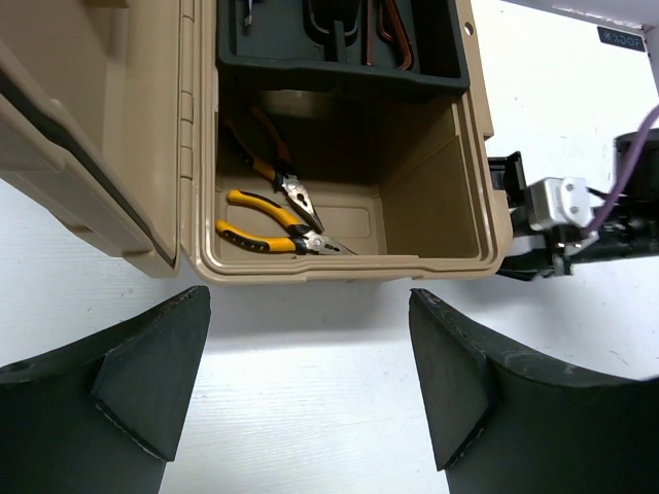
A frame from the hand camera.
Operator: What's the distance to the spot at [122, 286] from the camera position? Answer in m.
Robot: That's 0.387 metres.
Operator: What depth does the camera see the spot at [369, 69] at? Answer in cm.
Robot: It's roughly 30.9 centimetres from the lens.
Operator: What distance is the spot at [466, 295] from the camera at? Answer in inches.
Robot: I'd say 19.7 inches.
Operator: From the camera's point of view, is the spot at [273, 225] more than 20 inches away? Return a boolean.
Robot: False
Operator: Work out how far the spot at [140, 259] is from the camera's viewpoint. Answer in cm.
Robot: I'd say 17.6 centimetres.
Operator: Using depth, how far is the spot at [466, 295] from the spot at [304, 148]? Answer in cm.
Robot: Best guess: 26.7 centimetres.
